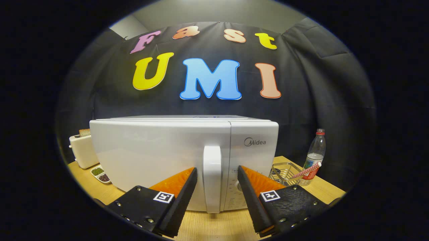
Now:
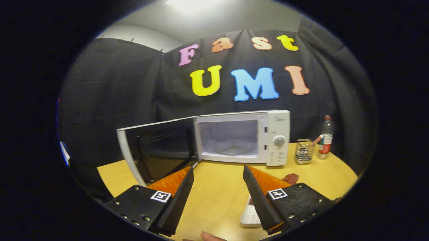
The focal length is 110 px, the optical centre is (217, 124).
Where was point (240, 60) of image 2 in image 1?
[200, 49]
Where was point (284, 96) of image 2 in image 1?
[248, 98]
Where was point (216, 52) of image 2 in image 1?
[175, 39]
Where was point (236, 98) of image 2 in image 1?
[182, 95]
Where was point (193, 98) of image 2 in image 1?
[130, 92]
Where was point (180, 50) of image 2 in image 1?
[140, 37]
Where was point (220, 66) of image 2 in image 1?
[172, 53]
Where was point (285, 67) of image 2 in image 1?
[256, 64]
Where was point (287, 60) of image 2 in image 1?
[260, 56]
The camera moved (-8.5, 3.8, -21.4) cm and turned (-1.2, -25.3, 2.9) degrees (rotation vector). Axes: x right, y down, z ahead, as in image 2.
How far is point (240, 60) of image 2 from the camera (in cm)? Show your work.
Same point in image 1: (200, 49)
Lens distortion: too large to triangulate
Depth: about 74.8 cm
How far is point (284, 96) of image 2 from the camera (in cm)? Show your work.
Same point in image 1: (248, 98)
Lens distortion: too large to triangulate
Depth: about 65.2 cm
